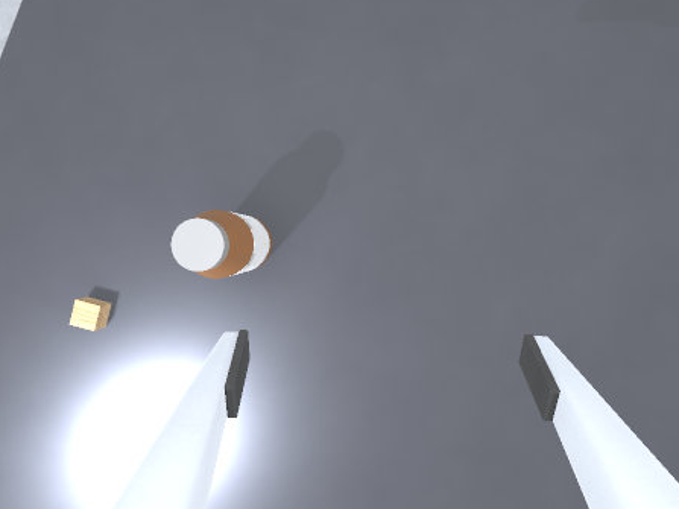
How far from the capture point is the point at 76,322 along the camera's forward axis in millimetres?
445

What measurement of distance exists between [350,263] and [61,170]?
0.242 m

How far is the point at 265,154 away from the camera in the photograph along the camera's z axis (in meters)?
0.457

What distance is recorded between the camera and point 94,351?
0.466 metres

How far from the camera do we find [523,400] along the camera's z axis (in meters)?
0.455

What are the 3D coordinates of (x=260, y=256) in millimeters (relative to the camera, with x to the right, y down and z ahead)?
(-57, 1, 414)

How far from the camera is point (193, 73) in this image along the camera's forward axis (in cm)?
45.7

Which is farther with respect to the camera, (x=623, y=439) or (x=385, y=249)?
(x=385, y=249)

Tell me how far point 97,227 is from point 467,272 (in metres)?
0.297

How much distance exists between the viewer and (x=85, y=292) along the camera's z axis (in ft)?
1.525

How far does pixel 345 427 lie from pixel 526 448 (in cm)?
14.6

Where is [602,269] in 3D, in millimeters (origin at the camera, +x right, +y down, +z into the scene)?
(208, 12, 450)

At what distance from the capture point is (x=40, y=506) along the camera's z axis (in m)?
0.471

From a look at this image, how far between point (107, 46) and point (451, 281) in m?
0.331

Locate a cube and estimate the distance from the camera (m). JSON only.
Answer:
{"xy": [90, 313], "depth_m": 0.445}

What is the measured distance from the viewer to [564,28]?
0.446 metres

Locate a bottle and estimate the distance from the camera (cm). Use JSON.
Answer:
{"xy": [219, 243], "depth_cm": 32.4}

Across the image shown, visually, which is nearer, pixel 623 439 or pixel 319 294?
pixel 623 439
